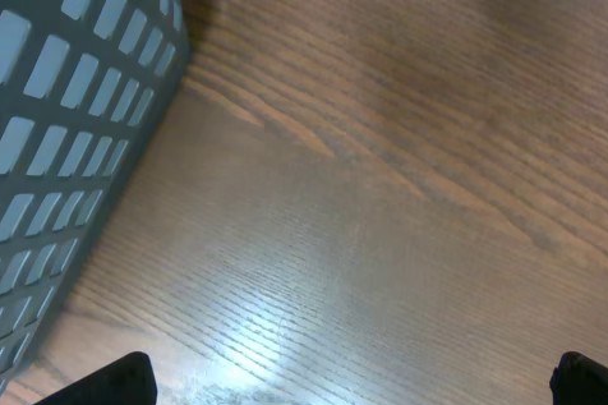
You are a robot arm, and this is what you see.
Input: Which side would I find the grey slatted basket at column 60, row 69 on relative to my fingers, left or right?
Output: Left.
Input: How far is the grey slatted basket in front of your fingers, counting only the gripper's forward direction?
Output: Around 118 millimetres.
